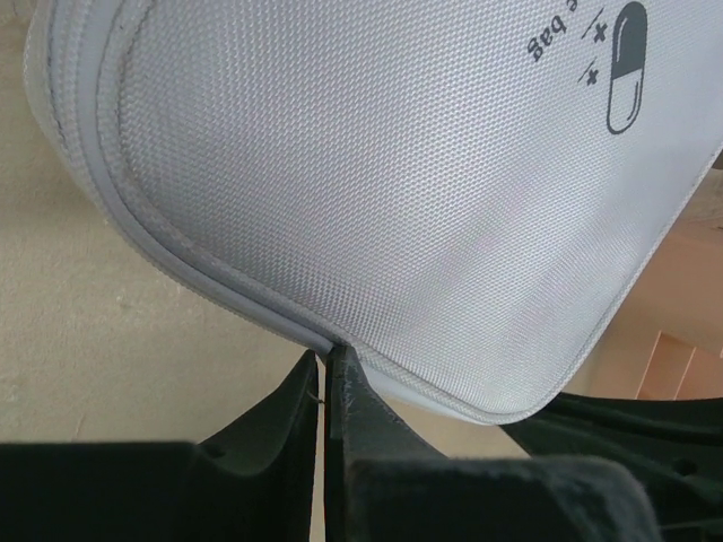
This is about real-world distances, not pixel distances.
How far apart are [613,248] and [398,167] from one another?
0.406ft

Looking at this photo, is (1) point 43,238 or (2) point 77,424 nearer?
(1) point 43,238

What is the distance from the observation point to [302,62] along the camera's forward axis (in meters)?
0.114

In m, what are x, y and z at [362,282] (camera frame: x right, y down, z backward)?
(0.000, 0.004, -0.143)

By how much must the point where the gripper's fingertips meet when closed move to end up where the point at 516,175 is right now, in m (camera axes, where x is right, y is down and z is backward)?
(0.059, -0.057, -0.009)

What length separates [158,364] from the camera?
20.9 centimetres

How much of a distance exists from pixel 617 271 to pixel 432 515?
21.5 cm

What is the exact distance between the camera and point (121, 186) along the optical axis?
105mm

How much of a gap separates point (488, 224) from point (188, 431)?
0.558ft

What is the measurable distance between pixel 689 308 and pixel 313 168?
1.294 feet

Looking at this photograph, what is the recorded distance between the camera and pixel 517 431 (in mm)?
243

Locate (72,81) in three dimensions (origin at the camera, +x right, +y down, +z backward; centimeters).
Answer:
(-5.7, -3.7, -9.5)

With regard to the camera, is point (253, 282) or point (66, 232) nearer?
point (253, 282)

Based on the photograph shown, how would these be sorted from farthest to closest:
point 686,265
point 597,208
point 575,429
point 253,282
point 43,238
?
1. point 686,265
2. point 575,429
3. point 597,208
4. point 43,238
5. point 253,282

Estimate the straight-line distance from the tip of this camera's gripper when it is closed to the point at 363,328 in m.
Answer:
0.013

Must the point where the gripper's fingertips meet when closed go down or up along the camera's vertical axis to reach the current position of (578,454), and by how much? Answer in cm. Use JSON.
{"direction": "down", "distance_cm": 6.1}

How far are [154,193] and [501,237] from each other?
110 mm

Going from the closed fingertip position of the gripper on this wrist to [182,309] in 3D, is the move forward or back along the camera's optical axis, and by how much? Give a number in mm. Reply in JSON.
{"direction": "forward", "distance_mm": 59}

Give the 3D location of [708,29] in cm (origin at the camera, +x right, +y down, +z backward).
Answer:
(13.0, -9.0, -18.2)

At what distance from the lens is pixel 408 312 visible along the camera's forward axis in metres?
0.156

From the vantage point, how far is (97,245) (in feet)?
0.586

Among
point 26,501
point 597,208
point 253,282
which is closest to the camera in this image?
point 26,501

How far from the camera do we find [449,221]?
14.9 centimetres

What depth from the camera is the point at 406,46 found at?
123mm

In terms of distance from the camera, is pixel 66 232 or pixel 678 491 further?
pixel 678 491

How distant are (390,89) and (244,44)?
3.8 centimetres

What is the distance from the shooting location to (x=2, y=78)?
147mm
